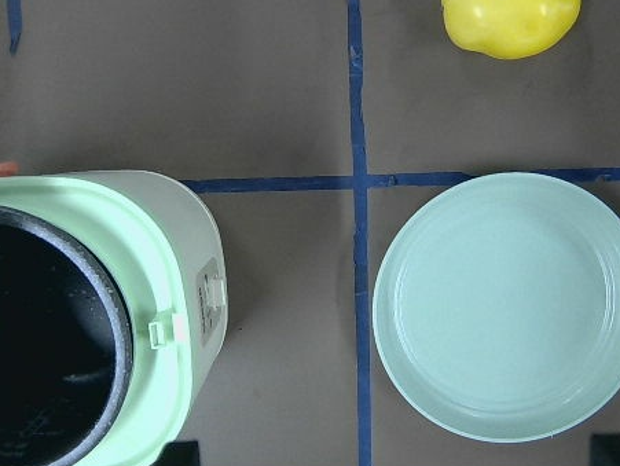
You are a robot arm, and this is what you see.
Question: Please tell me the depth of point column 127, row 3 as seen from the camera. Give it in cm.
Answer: about 45.9 centimetres

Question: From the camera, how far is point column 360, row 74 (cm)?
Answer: about 45.7 centimetres

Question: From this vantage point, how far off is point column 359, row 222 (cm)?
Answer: about 47.4 centimetres

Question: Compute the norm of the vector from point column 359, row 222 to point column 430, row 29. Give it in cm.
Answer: about 14.9 centimetres

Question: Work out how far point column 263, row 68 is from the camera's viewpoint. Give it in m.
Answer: about 0.461 metres

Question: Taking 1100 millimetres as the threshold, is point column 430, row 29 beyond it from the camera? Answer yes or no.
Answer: no

